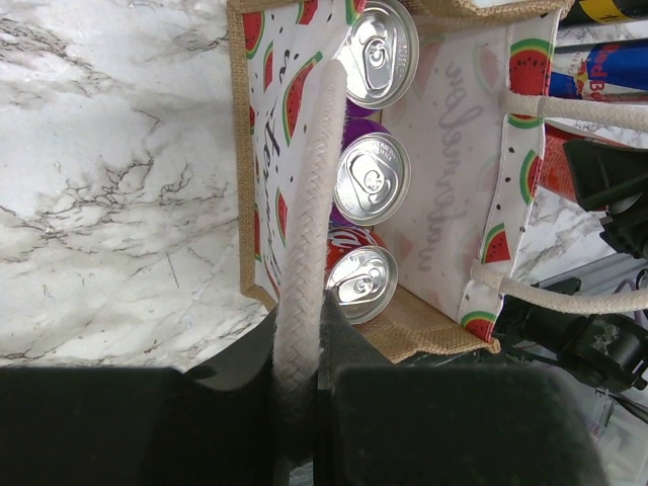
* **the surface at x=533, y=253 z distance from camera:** 523 mm
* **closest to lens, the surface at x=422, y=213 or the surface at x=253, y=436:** the surface at x=253, y=436
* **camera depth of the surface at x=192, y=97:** 274 mm
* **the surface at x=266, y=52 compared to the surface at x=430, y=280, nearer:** the surface at x=266, y=52
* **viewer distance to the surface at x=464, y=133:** 277 mm
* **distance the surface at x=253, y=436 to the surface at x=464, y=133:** 268 mm
